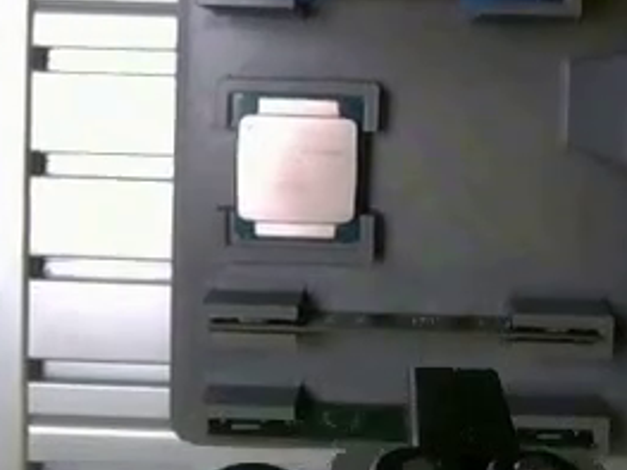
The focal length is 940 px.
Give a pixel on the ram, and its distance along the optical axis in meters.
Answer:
[408, 320], 0.352 meters

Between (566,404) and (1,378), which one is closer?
(566,404)

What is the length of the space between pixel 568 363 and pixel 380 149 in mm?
106

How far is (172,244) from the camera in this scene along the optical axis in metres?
0.36

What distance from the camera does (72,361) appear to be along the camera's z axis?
0.38 metres

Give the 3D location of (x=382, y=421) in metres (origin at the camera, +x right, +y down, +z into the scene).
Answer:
(0.026, 0.068, 0.355)

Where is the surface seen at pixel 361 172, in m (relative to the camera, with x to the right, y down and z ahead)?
(0.018, -0.023, 0.345)

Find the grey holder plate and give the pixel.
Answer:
(480, 239)

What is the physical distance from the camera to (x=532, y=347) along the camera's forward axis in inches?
13.11

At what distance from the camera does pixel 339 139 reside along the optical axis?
33.1cm

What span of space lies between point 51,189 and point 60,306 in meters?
0.04

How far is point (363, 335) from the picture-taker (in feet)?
1.17

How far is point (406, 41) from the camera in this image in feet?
1.11

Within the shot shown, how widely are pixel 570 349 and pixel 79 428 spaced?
19.1 cm

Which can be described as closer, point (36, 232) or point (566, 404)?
point (566, 404)

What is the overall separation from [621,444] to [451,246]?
3.86 inches

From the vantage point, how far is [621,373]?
0.35 meters

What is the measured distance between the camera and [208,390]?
0.35 m
